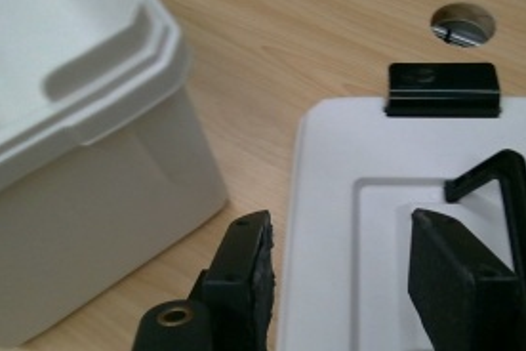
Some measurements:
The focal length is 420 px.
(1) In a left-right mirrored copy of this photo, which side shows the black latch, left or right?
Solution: Left
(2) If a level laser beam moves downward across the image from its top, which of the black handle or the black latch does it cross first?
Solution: The black latch
